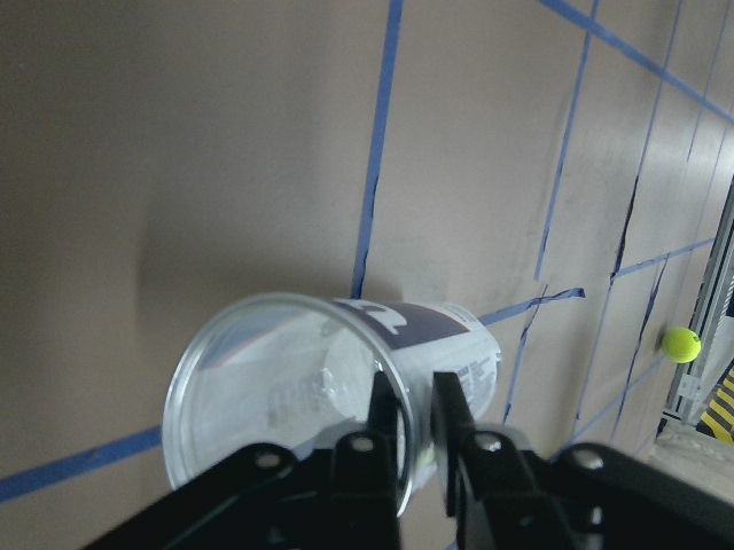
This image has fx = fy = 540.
What's the distance between the surface at column 486, row 104 and the surface at column 382, row 529?
31.7 cm

If I'm looking through this camera, how far away is the surface at column 382, row 529?
7.9 cm

How much distance lies between the surface at column 155, row 304 and the surface at column 101, row 100, point to point?
7.7 cm

Next, the distance between the surface at column 362, row 238 and the surface at column 219, row 95.
11.3 cm

How far is the surface at column 101, row 100 from where the picture was taken?
17.6 cm

How far away from the viewer does the surface at column 362, row 238 sit?
29.3 cm

What's the distance from my viewpoint to the surface at column 57, row 497?
20.1 cm

Please compare the surface at column 486, row 104 and the surface at column 219, row 95 and say which is nearer to the camera.
the surface at column 219, row 95

